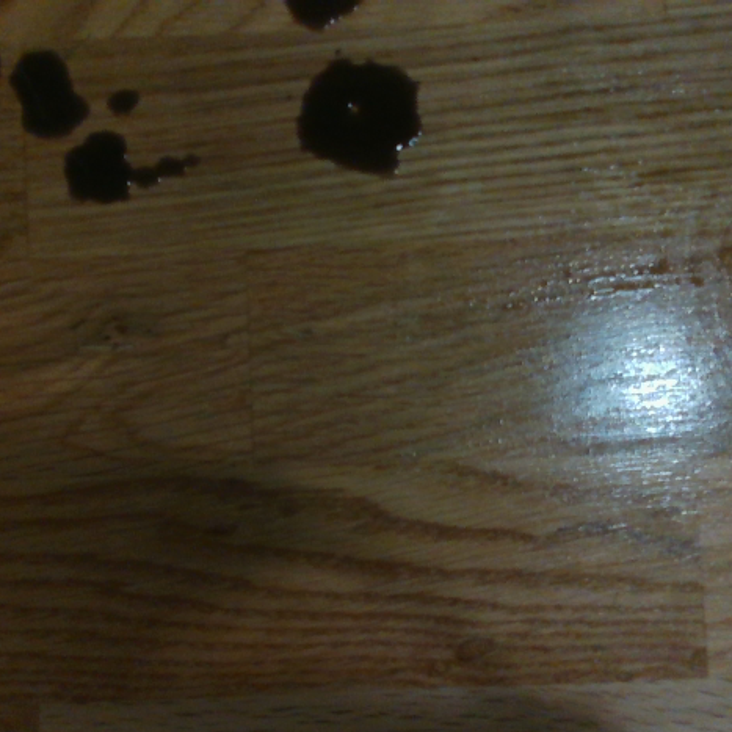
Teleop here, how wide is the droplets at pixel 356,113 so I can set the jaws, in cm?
2.8 centimetres
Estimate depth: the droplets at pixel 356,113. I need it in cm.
22.5 centimetres
